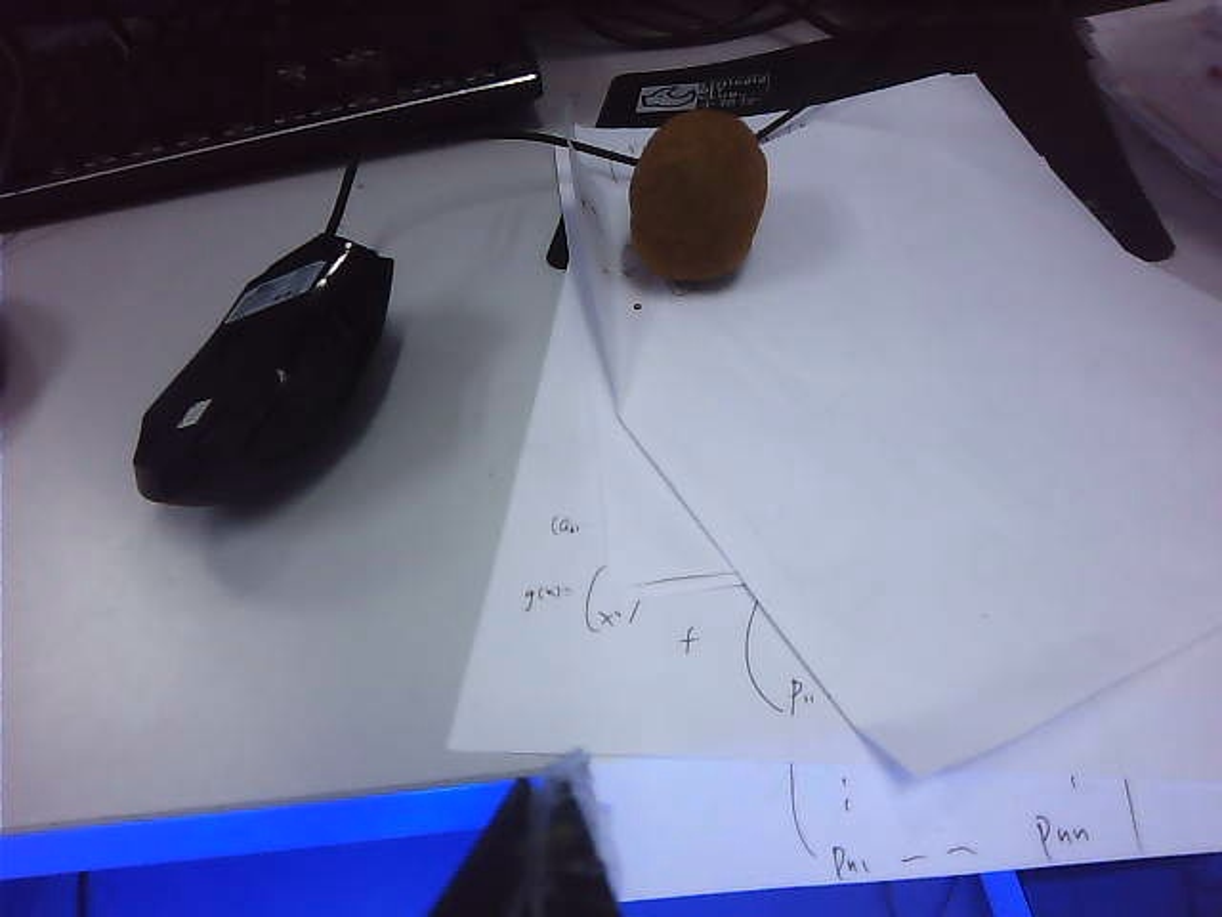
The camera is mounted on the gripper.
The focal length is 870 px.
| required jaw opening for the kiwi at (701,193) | 50 millimetres |
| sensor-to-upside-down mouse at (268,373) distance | 260 millimetres |
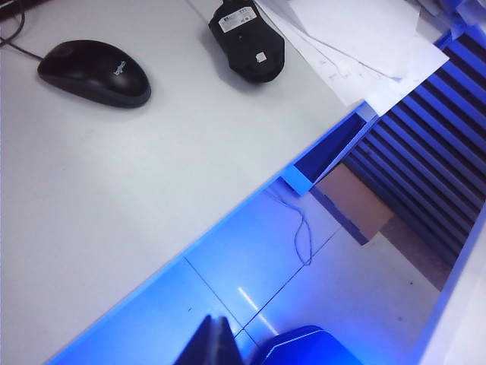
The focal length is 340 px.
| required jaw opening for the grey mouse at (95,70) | 59 millimetres |
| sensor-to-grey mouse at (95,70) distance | 336 millimetres |
